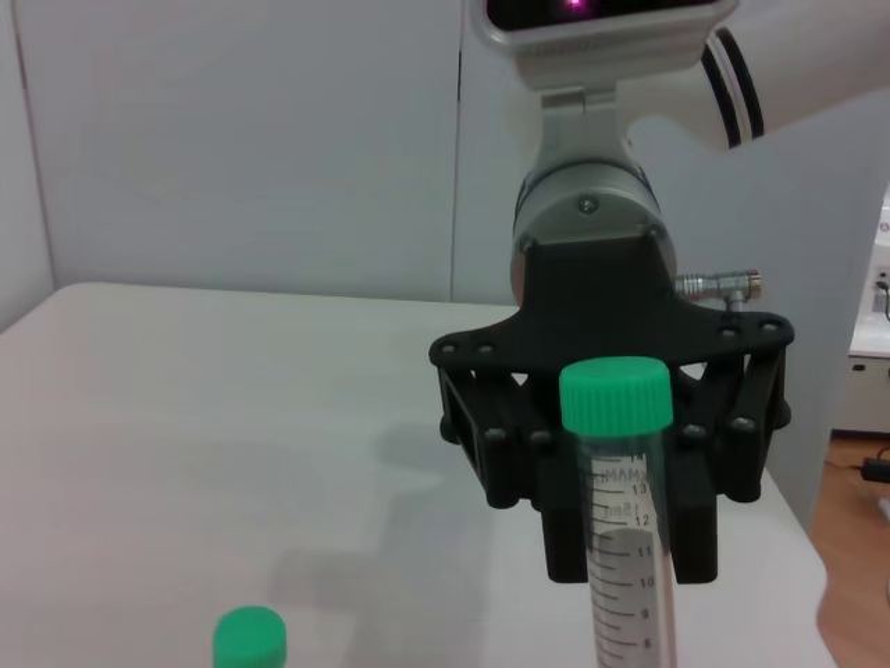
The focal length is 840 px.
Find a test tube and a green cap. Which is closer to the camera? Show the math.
Test tube: at (634, 407), depth ≈ 20.7 cm
Green cap: at (252, 633), depth ≈ 24.5 cm
Depths: 20.7 < 24.5
Closer to the camera: test tube
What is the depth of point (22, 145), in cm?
75.9
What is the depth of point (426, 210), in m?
0.81
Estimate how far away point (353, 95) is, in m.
0.76
